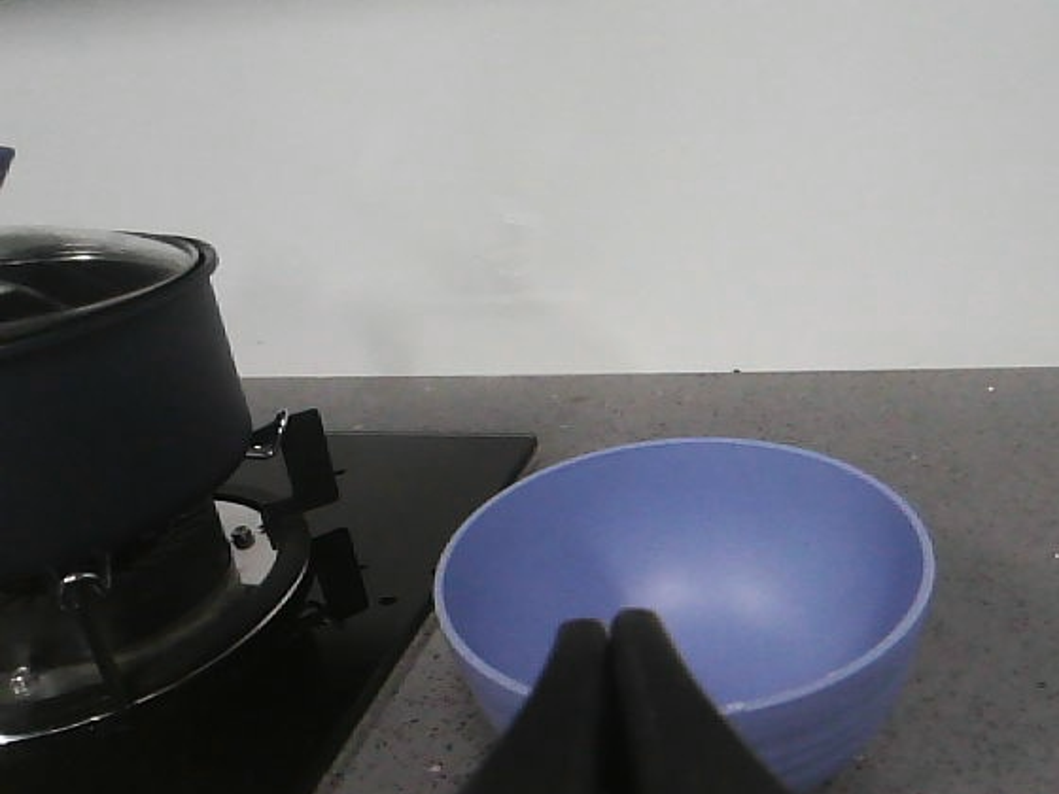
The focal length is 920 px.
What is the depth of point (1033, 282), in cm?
53.4
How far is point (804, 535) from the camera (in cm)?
32.5
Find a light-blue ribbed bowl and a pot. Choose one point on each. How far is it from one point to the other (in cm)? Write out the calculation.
Light-blue ribbed bowl: pixel (783, 566), depth ≈ 32.7 cm
Pot: pixel (123, 409), depth ≈ 32.6 cm
Difference across the image ≈ 23.8 cm
Depth difference = 32.7 - 32.6 = 0.1 cm
Total distance = sqrt(difference across the image^2 + depth difference^2) = sqrt(23.8^2 + 0.1^2) = 23.8 cm
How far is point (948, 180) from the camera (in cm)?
51.9
